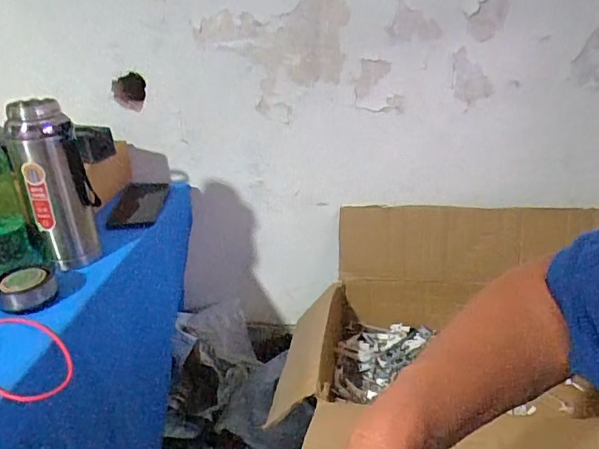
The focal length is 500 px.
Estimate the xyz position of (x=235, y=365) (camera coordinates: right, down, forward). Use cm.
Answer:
(-13.2, 29.0, 102.5)

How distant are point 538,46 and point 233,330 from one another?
30.55 inches

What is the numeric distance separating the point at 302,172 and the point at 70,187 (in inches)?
16.85

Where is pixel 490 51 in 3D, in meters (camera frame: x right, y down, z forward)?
(0.318, -0.289, 0.818)

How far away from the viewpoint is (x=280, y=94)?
886 millimetres

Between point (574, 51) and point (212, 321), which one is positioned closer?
point (574, 51)

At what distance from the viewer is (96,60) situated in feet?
3.002

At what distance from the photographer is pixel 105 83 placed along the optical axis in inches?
36.77

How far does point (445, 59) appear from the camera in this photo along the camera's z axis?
0.810m

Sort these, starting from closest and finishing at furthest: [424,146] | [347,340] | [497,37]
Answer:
[497,37] → [424,146] → [347,340]

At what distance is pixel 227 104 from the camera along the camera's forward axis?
2.961 feet

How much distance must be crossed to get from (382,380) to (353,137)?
1.476 feet

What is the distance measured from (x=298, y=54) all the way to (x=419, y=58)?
20.8 centimetres

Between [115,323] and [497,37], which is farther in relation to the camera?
[115,323]

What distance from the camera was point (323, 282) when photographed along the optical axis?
42.94 inches

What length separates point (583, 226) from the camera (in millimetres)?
879

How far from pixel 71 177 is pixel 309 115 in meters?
0.413

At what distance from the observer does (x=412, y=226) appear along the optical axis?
3.018 ft

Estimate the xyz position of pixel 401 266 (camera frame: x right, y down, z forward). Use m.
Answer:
(0.199, 0.081, 0.960)

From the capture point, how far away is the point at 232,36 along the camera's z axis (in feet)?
2.815

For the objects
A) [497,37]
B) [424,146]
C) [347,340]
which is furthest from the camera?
[347,340]

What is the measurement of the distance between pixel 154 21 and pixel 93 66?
0.168m

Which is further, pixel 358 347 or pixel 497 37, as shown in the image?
pixel 358 347
